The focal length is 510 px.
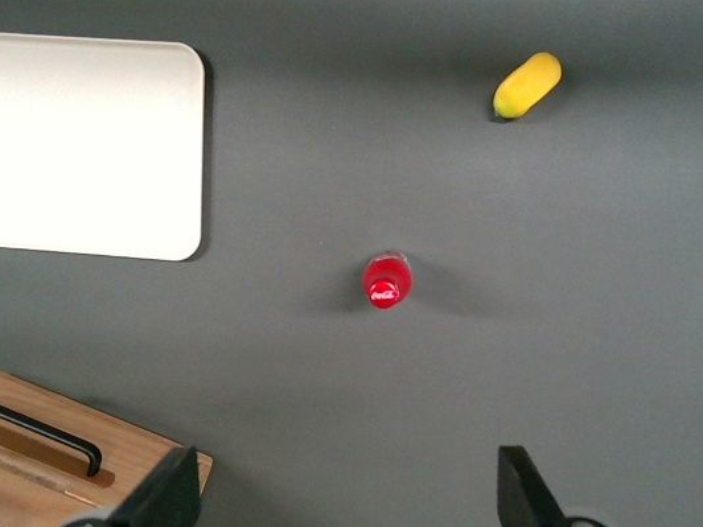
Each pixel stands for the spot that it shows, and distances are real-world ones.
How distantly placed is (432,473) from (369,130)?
45.9cm

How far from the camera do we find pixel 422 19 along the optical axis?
615 millimetres

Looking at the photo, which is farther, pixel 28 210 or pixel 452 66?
pixel 28 210

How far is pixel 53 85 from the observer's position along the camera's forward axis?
665mm

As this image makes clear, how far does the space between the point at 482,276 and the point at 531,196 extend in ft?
0.38

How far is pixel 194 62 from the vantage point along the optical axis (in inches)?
25.35

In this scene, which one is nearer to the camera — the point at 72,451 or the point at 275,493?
the point at 72,451

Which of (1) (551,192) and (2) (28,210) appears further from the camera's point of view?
(2) (28,210)

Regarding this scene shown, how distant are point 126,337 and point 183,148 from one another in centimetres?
26.4

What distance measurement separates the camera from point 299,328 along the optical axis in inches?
26.34

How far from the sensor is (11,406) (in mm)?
652

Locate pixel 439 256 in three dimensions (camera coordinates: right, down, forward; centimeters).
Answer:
(11.2, -0.8, 64.2)

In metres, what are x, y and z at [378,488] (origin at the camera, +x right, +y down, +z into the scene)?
(0.037, 0.307, 0.682)

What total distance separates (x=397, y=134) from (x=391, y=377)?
0.31 meters

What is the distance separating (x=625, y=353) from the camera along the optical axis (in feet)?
2.07

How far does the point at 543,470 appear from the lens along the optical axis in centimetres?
65.8

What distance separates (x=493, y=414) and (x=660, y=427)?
218mm

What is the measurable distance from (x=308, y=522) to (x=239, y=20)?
2.185 ft

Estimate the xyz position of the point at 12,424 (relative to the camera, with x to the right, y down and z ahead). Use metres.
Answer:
(-0.398, 0.190, 0.606)

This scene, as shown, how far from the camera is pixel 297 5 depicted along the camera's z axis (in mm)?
628

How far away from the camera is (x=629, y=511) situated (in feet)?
2.14
